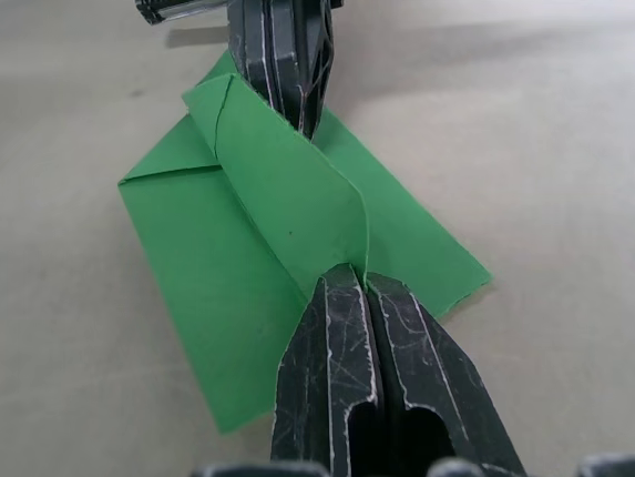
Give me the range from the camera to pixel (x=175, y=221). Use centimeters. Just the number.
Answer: 12.4
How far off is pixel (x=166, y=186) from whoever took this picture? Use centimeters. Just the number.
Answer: 13.0
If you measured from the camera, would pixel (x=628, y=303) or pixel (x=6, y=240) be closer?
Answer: pixel (x=628, y=303)
